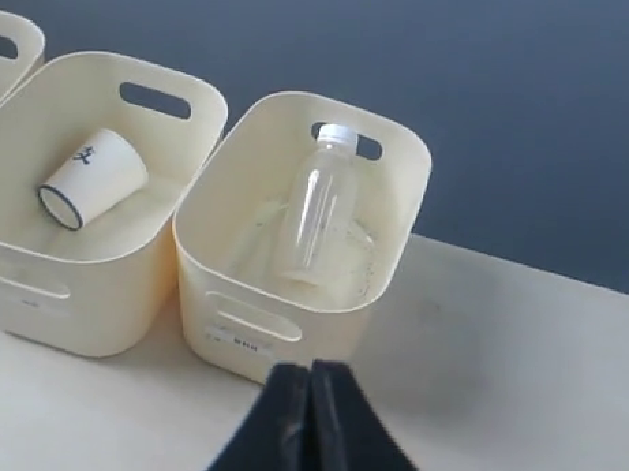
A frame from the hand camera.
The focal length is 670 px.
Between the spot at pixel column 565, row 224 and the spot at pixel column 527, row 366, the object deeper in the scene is the spot at pixel column 565, row 224.
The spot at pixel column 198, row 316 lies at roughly 0.546 m from the camera.
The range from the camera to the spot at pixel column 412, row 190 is 0.622 m.
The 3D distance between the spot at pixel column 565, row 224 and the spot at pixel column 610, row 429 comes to 0.521 m.
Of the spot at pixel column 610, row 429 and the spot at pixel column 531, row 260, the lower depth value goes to the spot at pixel column 610, row 429.
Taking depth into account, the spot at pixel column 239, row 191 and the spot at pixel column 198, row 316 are 0.160 m apart.
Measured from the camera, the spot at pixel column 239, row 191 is 0.662 m away.
